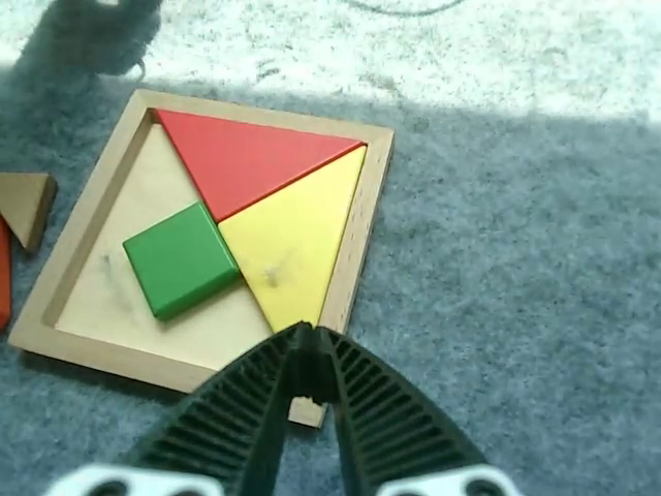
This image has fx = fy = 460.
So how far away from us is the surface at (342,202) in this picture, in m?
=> 0.181 metres
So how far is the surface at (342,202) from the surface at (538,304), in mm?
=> 80 millimetres
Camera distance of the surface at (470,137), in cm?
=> 19.7 centimetres
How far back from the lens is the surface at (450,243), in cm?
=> 17.7 centimetres
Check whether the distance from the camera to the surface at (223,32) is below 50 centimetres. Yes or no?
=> yes
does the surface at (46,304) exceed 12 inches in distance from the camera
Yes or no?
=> no
